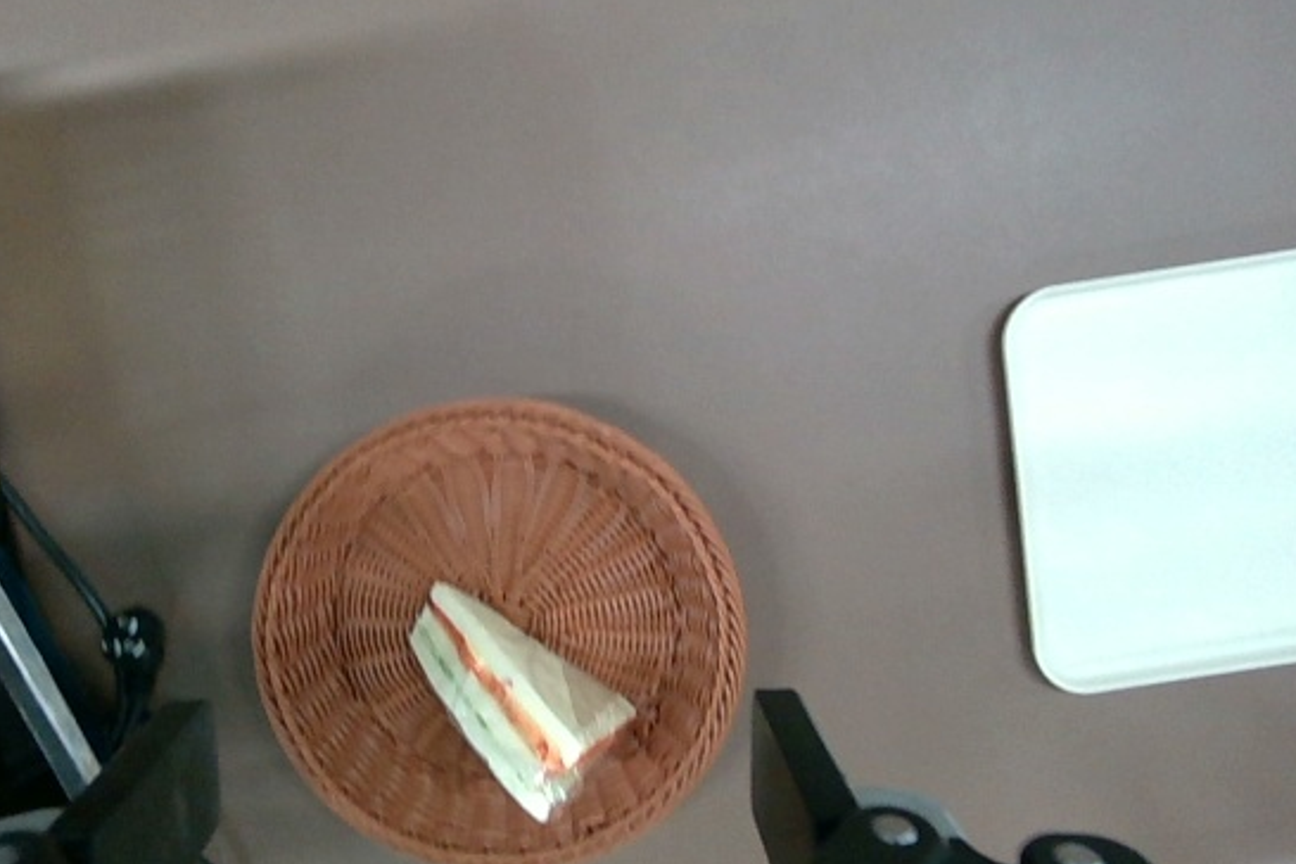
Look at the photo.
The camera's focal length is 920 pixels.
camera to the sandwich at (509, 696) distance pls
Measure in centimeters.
roughly 51.4 cm
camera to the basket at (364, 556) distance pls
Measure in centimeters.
roughly 58.4 cm
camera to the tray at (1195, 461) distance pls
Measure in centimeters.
roughly 58.6 cm
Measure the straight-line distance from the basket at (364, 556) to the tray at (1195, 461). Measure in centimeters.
roughly 53.4 cm
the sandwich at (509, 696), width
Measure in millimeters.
roughly 69 mm
